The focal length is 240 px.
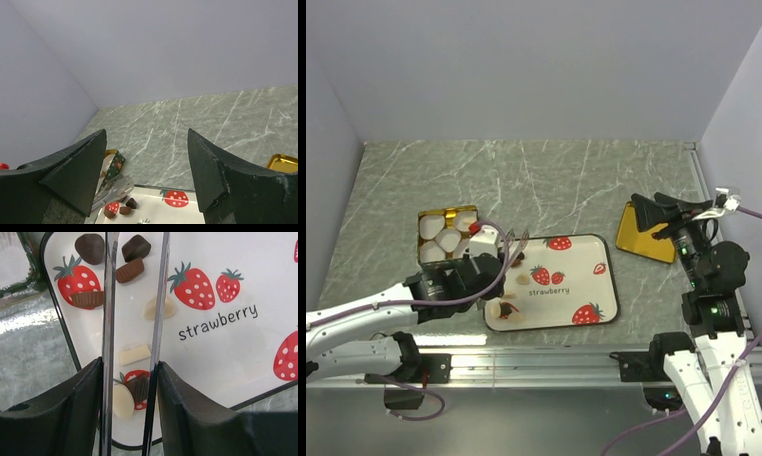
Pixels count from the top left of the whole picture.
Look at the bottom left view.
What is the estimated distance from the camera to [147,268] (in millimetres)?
275

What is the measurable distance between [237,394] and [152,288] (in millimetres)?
166

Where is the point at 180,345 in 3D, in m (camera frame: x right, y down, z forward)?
(0.037, 0.002, 0.283)

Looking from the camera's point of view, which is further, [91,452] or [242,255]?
[242,255]

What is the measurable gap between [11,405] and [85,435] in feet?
0.645

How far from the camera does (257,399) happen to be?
0.291 metres

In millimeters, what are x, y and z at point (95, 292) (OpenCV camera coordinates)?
(-56, -54, 241)

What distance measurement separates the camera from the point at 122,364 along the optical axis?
0.851 feet

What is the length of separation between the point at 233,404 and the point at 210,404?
23.1cm

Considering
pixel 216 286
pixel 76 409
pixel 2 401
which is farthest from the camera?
pixel 216 286

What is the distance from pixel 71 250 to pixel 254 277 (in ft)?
0.745

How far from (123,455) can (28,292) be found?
0.210 m

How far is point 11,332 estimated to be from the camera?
250mm

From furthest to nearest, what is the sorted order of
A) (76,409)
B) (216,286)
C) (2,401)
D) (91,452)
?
1. (216,286)
2. (2,401)
3. (91,452)
4. (76,409)

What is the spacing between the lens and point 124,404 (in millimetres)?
258

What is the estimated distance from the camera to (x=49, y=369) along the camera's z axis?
259mm

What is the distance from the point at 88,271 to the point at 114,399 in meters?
0.146

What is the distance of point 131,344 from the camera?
10.72 inches

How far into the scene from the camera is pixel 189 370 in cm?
28.6

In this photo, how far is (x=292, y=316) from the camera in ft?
1.021

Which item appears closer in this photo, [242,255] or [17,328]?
[17,328]

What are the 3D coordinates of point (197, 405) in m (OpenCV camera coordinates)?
(0.016, 0.021, 0.081)

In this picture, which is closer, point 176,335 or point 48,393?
point 48,393
